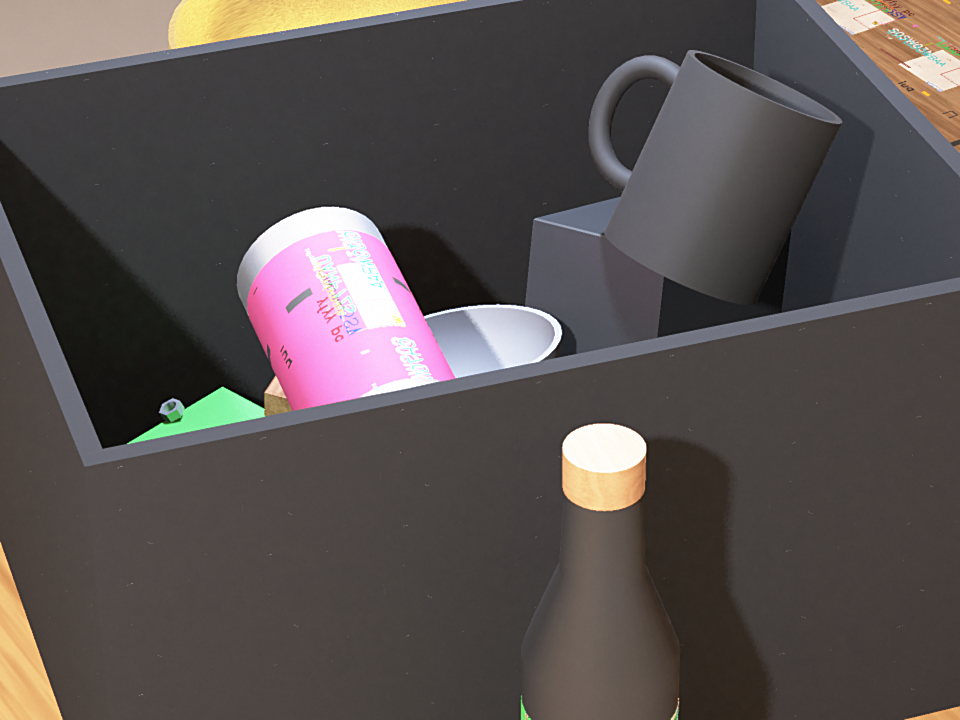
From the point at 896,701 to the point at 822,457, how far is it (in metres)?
0.147

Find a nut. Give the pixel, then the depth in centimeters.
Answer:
[171, 410], 141.3 centimeters

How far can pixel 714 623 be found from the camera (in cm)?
125.6

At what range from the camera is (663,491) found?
1.209 m

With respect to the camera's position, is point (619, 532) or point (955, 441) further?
point (955, 441)

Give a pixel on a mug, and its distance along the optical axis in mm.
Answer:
(712,171), 1270 mm

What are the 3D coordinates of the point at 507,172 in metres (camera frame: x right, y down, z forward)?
(0.013, -0.090, 1.460)

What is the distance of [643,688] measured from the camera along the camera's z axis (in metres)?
1.129

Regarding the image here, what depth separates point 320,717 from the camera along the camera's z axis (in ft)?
3.979

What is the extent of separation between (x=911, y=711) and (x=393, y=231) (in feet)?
1.115

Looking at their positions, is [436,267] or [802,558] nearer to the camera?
[802,558]

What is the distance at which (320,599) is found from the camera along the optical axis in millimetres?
1180

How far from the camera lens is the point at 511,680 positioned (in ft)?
4.056

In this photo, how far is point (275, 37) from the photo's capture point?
4.536 ft

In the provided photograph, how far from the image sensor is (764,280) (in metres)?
1.303

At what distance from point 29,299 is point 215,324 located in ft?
0.832

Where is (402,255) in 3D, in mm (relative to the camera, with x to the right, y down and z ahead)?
(-37, -50, 1466)

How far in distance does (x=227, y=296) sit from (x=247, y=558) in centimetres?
30.8

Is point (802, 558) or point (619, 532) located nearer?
point (619, 532)
